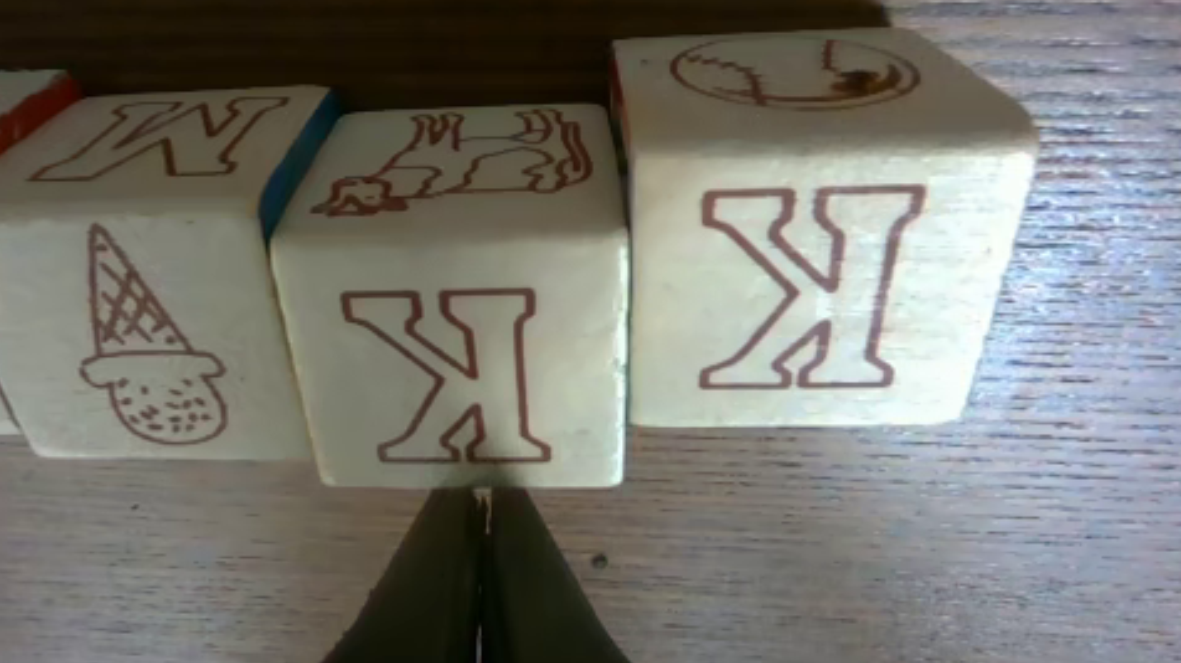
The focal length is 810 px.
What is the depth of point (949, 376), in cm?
6.9
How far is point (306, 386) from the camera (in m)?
0.07
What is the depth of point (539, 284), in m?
0.07
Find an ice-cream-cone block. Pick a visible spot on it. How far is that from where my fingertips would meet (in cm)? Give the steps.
Where the fingertips would meet: pixel (475, 522), depth ≈ 9.5 cm
Ice-cream-cone block: pixel (100, 237), depth ≈ 6.8 cm
Forward = object depth - fingertip depth = 6.8 - 9.5 = -2.7 cm
Right of the fingertips ≈ -3.2 cm
Down from the fingertips ≈ -3.4 cm
Total distance = √(forward² + right² + down²) = √((-2.7)² + (-3.2)² + (-3.4)²) = 5.4 cm
